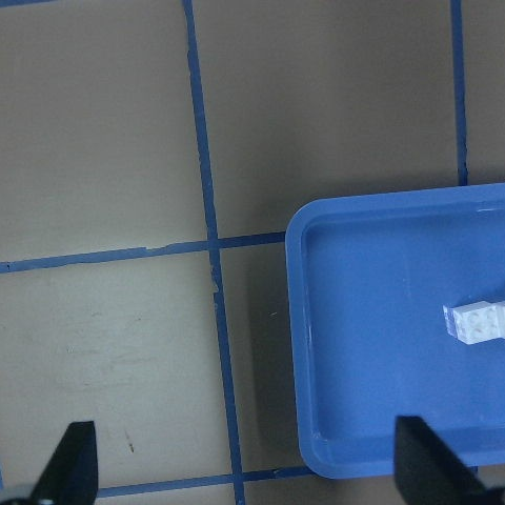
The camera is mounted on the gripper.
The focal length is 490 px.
Question: Is the blocks leftward or rightward of the gripper?
(A) right (B) left
Answer: (A) right

Question: Before grasping the tray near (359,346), does the gripper need to go left?
(A) No (B) Yes
Answer: (A) No

Question: What depth does the camera see the blocks at?
(A) 0.24 meters (B) 0.45 meters
Answer: (B) 0.45 meters

